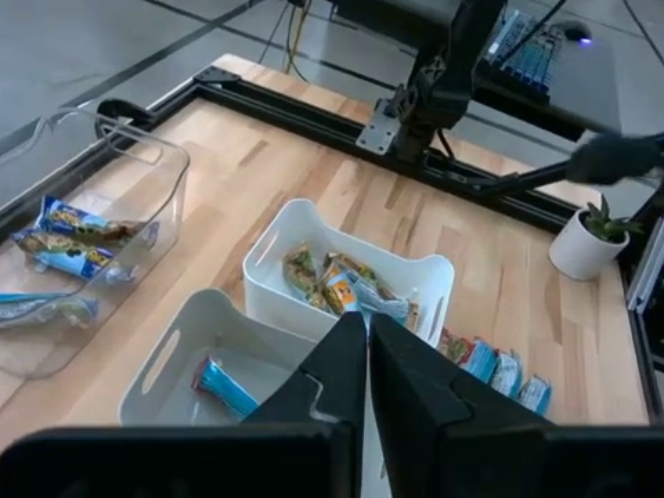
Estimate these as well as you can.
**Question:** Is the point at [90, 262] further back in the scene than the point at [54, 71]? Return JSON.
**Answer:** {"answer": false}

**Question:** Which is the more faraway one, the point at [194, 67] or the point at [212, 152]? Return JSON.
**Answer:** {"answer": "point at [194, 67]"}

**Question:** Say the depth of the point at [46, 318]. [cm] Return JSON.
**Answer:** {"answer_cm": 39.3}

